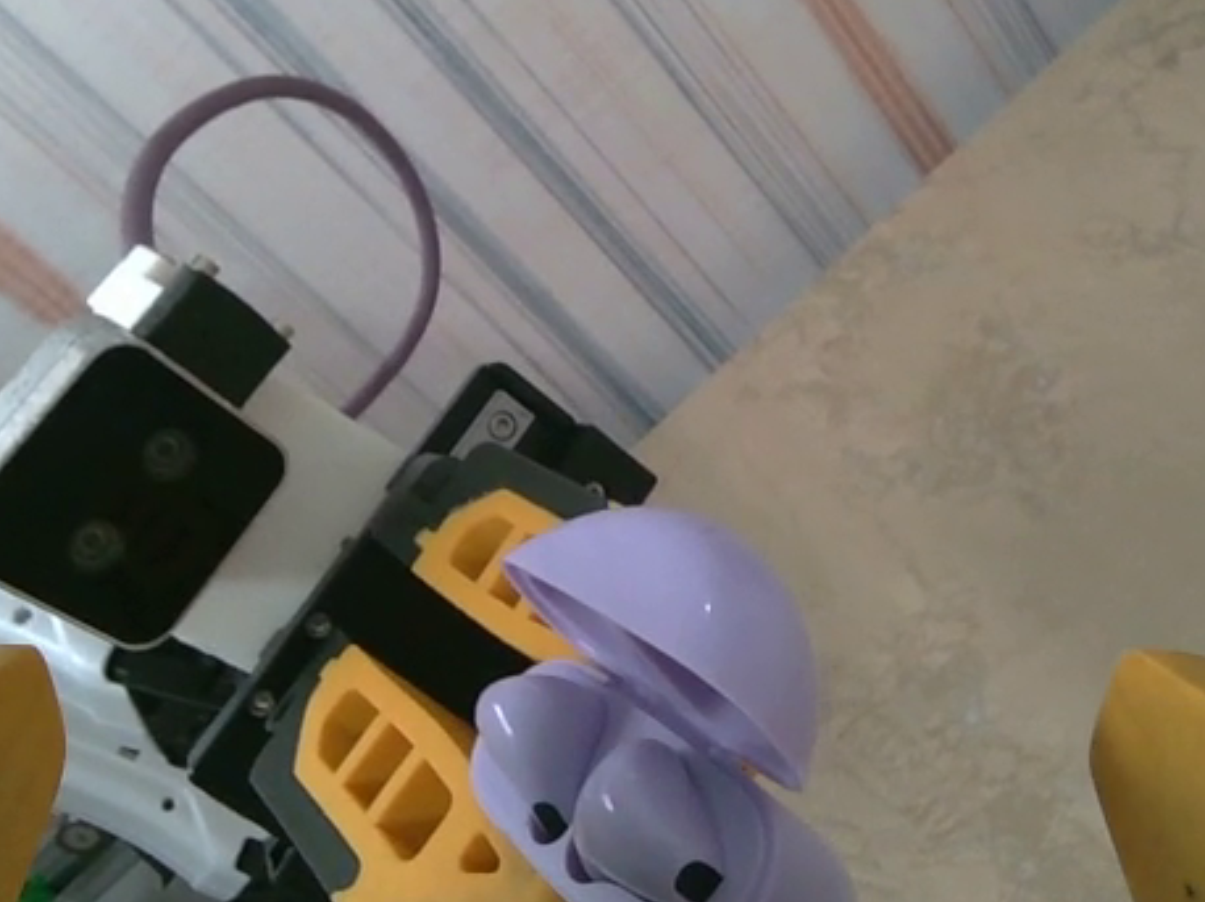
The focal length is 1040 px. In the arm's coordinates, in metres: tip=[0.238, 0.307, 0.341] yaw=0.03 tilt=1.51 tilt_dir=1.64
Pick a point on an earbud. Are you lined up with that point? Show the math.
Earbud: at (645, 834)
Where the gripper would land, going straight down: (653, 763)
Offset right in the picture ≈ -0.003 m
Offset up in the picture ≈ -0.005 m
Picture right, in the arm's axes = (cos(yaw), sin(yaw)) = (cos(0.03), sin(0.03)) = (1.000, 0.030)
Picture up, in the arm's axes = (-sin(yaw), cos(yaw)) = (-0.030, 1.000)
Move = offset right × picture right + offset up × picture up = -0.003 × (1.000, 0.030) + (-0.005) × (-0.030, 1.000) = (-0.003, -0.005) m
Target = tip + move = (0.238, 0.307) + (-0.003, -0.005) = (0.235, 0.302) m
Distance to move = √((-0.003)² + (-0.005)²) = 0.006 m
Lined up (within 0.02 m)? 0.006 < 0.02, so yes
